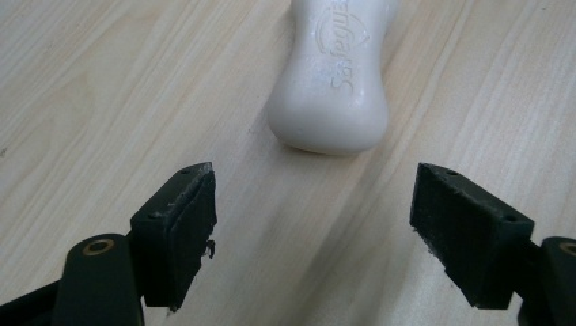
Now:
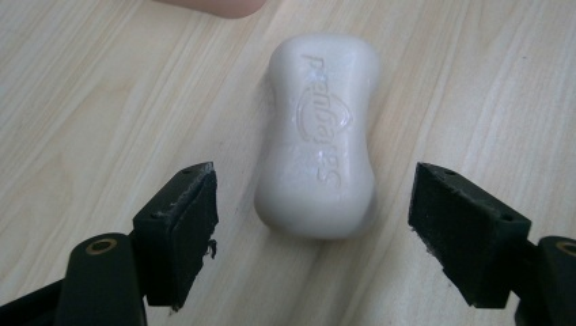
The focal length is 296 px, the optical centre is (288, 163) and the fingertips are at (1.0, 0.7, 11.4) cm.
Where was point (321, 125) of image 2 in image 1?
[339, 40]
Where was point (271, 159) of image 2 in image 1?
[288, 70]
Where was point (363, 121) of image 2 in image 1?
[379, 42]
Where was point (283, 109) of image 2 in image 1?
[302, 27]
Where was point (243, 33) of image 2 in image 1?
out of view
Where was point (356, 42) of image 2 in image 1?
out of view
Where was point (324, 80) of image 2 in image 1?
[344, 2]
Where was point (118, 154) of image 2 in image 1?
[140, 75]
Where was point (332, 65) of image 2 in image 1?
out of view
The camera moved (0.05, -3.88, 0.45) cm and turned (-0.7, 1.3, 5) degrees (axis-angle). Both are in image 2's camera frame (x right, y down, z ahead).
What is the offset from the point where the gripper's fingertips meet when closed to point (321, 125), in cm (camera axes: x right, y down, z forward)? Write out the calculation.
Match in image 1: (339, 40)
Lens distortion: small
Corrected for the turn = (339, 40) rotated by (0.7, -1.3, -5) degrees = (321, 32)
Disparity in y = 32 - 125 = -93 px
Pixels from centre = 32 - 163 = -131 px
Depth = (focal length * move down - pixels from centre * move ahead) / disparity = (296 * (-3.88) - (-131) * 0.45) / (-93) = (-1148.48 - (-58.95)) / (-93) = -1089.53 / (-93) = 11.7 cm
Right of the camera = (x - centre x) * depth / focal length = (321 - 288) * 11.7 / 296 = 1.3 cm
Down from the camera = (y - centre y) * depth / focal length = (125 - 163) * 11.7 / 296 = -1.5 cm
Offset = (right, down, depth) - fingertips = (1.3, -1.5, 11.7) - (1.0, 0.7, 11.4) = (0.3, -2.2, 0.3) cm
Between the fingers? no
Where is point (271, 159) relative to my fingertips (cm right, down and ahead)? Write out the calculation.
Match in image 1: (288, 70)
Lens distortion: small
Corrected for the turn = (288, 70) rotated by (0.7, -1.3, -5) degrees = (273, 67)
Disparity in y = 67 - 159 = -92 px
Pixels from centre = 67 - 163 = -96 px
Depth = (focal length * move down - pixels from centre * move ahead) / disparity = (296 * (-3.88) - (-96) * 0.45) / (-92) = (-1148.48 - (-43.2)) / (-92) = -1105.28 / (-92) = 12.0 cm
Right of the camera = (x - centre x) * depth / focal length = (271 - 288) * 12.0 / 296 = -0.7 cm
Down from the camera = (y - centre y) * depth / focal length = (159 - 163) * 12.0 / 296 = -0.2 cm
Offset = (right, down, depth) - fingertips = (-0.7, -0.2, 12.0) - (1.0, 0.7, 11.4) = (-1.7, -0.9, 0.6) cm
Between the fingers? maybe
